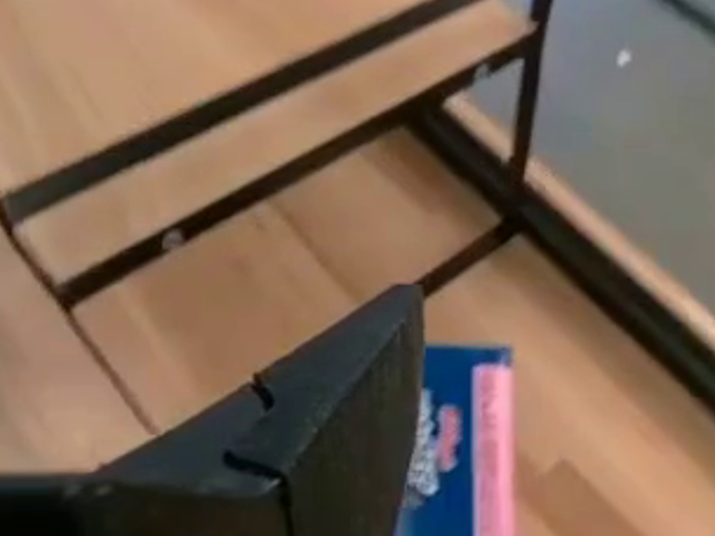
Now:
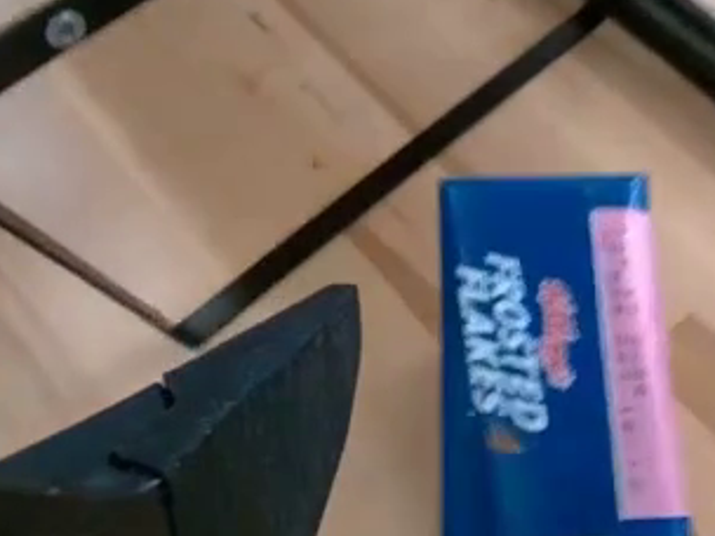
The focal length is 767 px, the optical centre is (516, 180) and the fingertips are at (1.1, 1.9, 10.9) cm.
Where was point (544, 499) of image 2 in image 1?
[430, 534]
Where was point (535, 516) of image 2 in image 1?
out of view
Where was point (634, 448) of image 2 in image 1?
[486, 508]
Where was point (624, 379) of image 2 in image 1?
[485, 468]
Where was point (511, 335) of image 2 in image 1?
[421, 436]
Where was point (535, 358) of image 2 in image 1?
[433, 451]
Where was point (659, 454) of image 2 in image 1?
[501, 511]
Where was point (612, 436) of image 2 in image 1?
[474, 500]
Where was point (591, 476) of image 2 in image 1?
[459, 521]
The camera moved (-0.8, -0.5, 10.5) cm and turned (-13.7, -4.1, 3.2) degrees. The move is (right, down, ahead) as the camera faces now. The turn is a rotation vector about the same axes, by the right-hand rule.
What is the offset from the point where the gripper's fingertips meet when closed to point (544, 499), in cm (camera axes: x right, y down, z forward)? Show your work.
In image 1: (430, 534)
Lens distortion: small
With the camera's turn undone = (430, 534) rotated by (13.7, 4.1, -3.2) degrees = (503, 331)
Shift in y = 331 − 499 = -168 px
Pixels from centre = 331 − 180 = 151 px
Depth = (focal length × move down − pixels from centre × move ahead) / shift = (767 × (-0.5) − 151 × 10.5) / (-168) = (-383.5 − 1585.5) / (-168) = -1969 / (-168) = 11.7 cm
Right of the camera = (x − centre x) × depth / focal length = (544 − 516) × 11.7 / 767 = 0.4 cm
Down from the camera = (y − centre y) × depth / focal length = (499 − 180) × 11.7 / 767 = 4.9 cm
Offset = (right, down, depth) − fingertips = (0.4, 4.9, 11.7) − (1.1, 1.9, 10.9) = (-0.7, 3.0, 0.8) cm
If I closed now, would that point be between the fingertips? no
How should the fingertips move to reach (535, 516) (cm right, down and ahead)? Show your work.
In image 1: out of view, so can't triangulate
Estimated depth ≈ 12.1 cm
Right of the camera = (x − centre x) × depth / focal length = (535 − 516) × 12.1 / 767 = 0.3 cm
Down from the camera = (y − centre y) × depth / focal length = (516 − 180) × 12.1 / 767 = 5.3 cm
Offset = (right, down, depth) − fingertips = (0.3, 5.3, 12.1) − (1.1, 1.9, 10.9) = (-0.8, 3.4, 1.2) cm
If I closed now, would that point be between the fingertips? no
